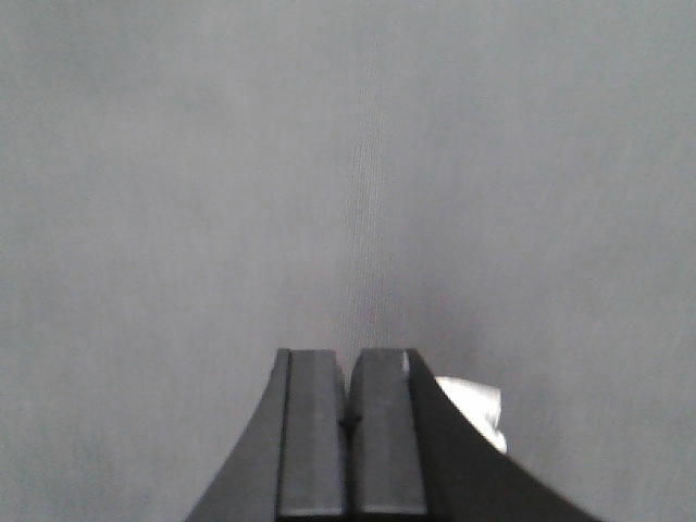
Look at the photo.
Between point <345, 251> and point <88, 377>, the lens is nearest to point <88, 377>.
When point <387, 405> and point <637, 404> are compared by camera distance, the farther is point <637, 404>.
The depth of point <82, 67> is 0.523m.
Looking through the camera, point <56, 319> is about 0.369m away.
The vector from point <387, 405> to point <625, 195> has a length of 0.378m.
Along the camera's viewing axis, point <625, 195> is 0.406m out.
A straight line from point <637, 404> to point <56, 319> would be 0.382m long.
